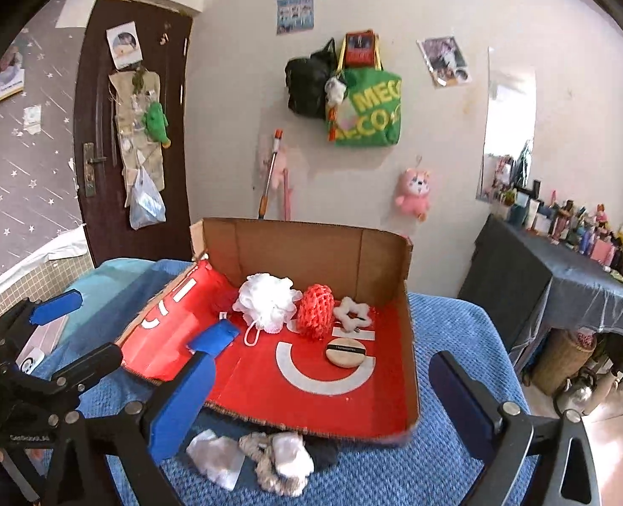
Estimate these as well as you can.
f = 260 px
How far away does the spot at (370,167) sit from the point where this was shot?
~1.213 m
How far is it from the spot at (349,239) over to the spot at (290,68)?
~0.946 m
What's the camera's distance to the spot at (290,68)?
~0.909 m
